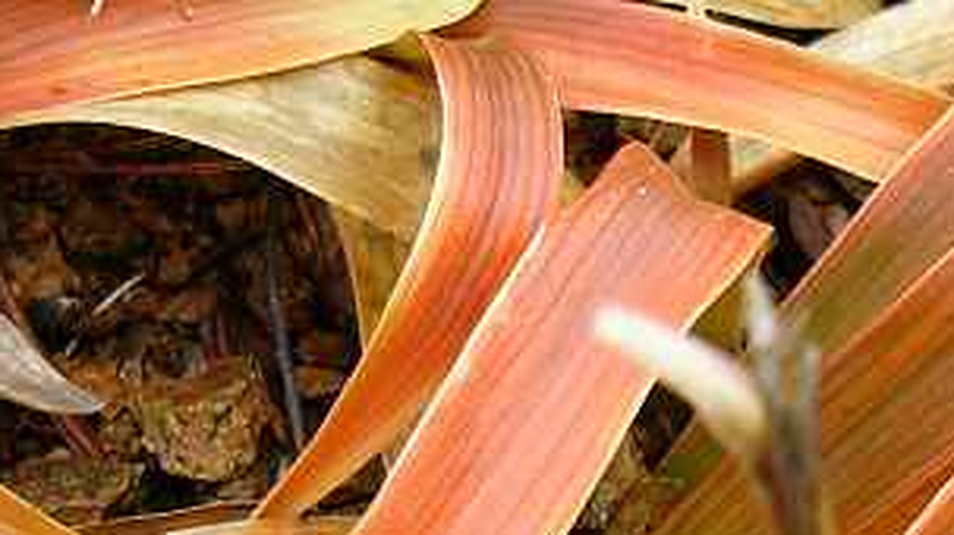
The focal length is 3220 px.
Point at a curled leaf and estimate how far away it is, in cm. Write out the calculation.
Position in the image: (445, 256)
Opposite edges: (294, 514), (533, 67)
Apparent size = √((533 - 294)² + (514 - 67)²) = 507 px
True size ≈ 8.0 cm
Depth = focal length × true size / apparent size = 3220 × 8.0 / 507 = 50.8 cm
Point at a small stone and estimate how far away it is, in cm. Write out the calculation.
Position in the image: (206, 420)
Opposite edges: (146, 439), (269, 398)
Apparent size = √((269 - 146)² + (439 - 398)²) = 130 px
True size ≈ 2.2 cm
Depth = focal length × true size / apparent size = 3220 × 2.2 / 130 = 54.5 cm
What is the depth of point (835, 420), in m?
0.51
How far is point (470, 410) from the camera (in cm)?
47.5
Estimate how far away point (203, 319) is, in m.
0.57
